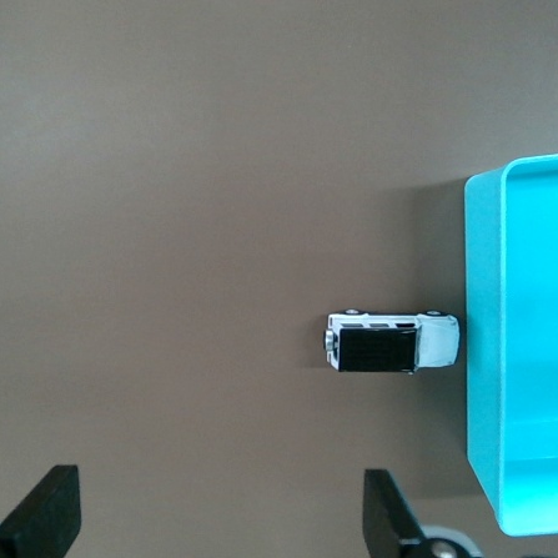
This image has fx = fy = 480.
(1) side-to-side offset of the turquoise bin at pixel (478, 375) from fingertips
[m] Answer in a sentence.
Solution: In the left-right direction, the turquoise bin at pixel (478, 375) is displaced from the claw by 0.219 m right.
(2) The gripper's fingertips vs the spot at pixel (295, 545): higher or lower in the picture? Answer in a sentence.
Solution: The gripper's fingertips are higher in the picture.
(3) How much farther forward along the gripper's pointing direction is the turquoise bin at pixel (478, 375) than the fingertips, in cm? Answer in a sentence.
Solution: The along-axis distance from the fingertips to the turquoise bin at pixel (478, 375) works out to 27.8 cm.
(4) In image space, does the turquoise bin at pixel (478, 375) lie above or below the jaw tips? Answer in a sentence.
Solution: In the shot, the turquoise bin at pixel (478, 375) is above the jaw tips.
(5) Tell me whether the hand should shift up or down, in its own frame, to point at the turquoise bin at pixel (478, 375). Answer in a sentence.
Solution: In the gripper frame, the vertical direction toward the turquoise bin at pixel (478, 375) is down.
